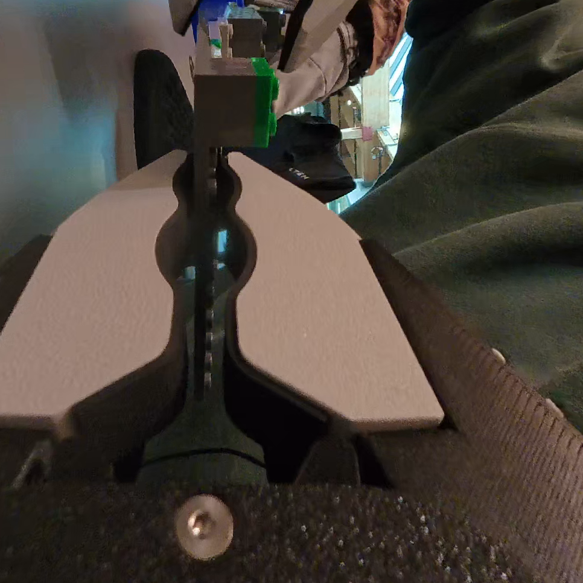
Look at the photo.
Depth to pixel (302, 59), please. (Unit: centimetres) Around 19.2 cm.
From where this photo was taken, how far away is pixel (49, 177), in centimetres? Looks like 16.5 cm.
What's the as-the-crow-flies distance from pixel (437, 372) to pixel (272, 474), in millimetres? I get 153 mm.
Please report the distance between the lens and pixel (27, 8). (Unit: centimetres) Looks like 14.9 cm.
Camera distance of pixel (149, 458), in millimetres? Approximately 220 mm.
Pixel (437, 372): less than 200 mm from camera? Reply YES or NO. YES.
